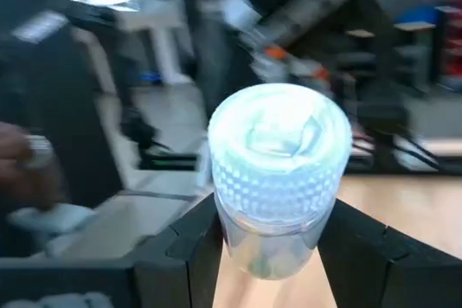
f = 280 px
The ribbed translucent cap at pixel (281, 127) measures 2.8 cm across.
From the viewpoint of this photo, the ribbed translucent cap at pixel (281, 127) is 6.0 cm away.
